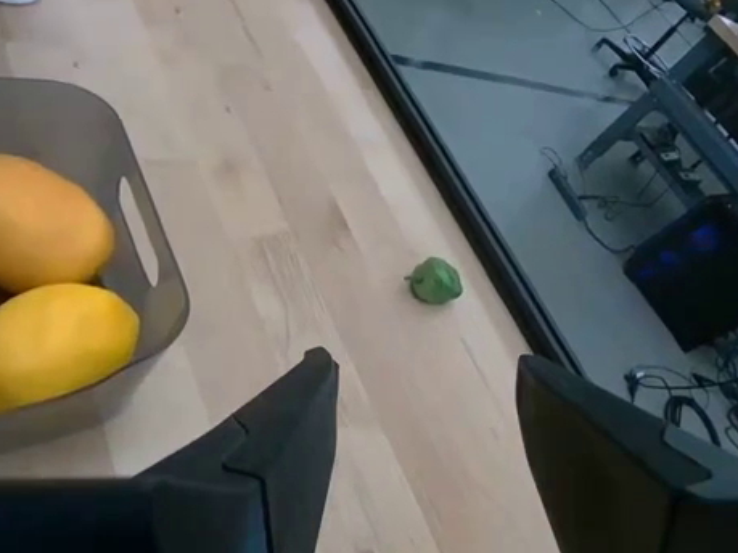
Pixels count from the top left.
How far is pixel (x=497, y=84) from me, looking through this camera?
Around 276.1 cm
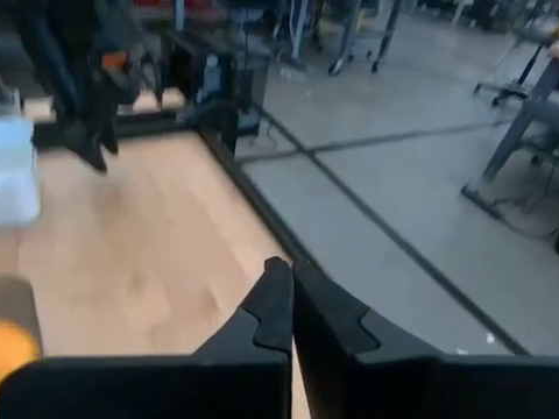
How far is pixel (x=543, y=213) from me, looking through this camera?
Around 233.8 cm
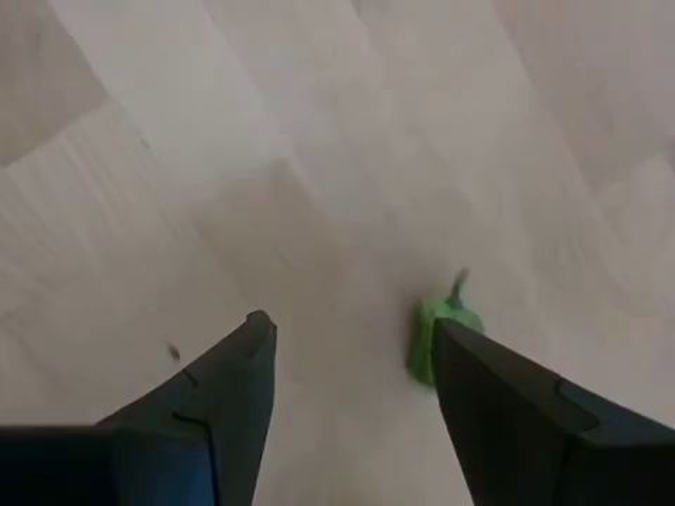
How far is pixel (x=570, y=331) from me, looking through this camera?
Around 19.1 cm
